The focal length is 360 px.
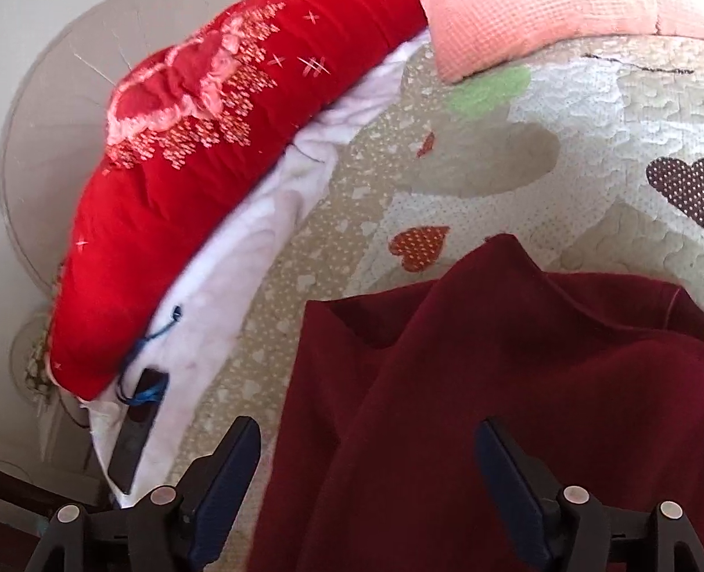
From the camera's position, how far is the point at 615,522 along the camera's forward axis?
5.3 cm

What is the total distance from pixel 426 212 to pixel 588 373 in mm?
173

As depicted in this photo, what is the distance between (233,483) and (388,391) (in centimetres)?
8.2

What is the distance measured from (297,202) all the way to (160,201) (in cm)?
16.1

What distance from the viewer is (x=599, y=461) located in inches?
4.30

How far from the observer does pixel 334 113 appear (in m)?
0.46

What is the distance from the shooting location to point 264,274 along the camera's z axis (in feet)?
1.15

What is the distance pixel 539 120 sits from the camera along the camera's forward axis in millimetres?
247

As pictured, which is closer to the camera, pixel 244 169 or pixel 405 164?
pixel 405 164

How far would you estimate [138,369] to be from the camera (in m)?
0.42

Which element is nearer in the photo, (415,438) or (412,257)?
(415,438)

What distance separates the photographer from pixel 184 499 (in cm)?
6.4

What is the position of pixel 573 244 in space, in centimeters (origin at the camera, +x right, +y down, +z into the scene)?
(13.3, -2.9, 18.9)

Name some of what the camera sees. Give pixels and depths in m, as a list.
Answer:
- garment (535, 441): 0.129 m
- quilt (477, 150): 0.270 m
- bright red embroidered pillow (220, 162): 0.383 m

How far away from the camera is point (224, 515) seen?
7.1 centimetres

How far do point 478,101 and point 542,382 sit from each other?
26.9 centimetres

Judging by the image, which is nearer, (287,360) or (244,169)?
(287,360)

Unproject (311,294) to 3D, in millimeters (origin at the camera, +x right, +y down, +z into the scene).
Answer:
(-32, 7, 287)
